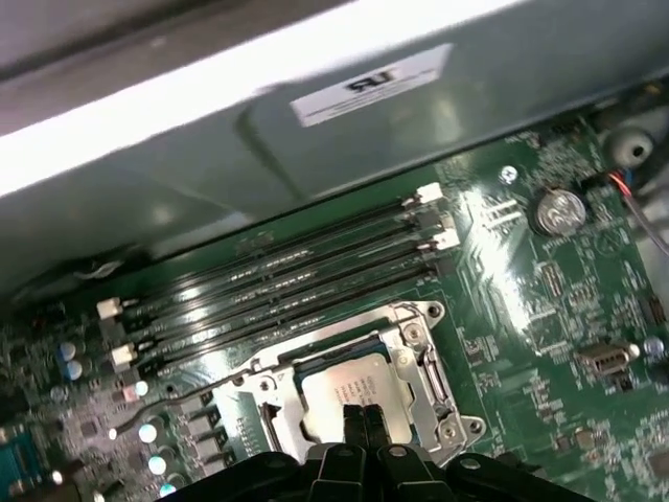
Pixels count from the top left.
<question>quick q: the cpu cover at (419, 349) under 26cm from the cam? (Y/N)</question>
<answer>Y</answer>
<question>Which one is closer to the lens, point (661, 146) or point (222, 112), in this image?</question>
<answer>point (222, 112)</answer>
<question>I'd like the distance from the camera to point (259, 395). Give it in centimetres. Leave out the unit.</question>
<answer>18.5</answer>
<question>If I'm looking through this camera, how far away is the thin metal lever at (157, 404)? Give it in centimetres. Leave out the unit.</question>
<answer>18.9</answer>
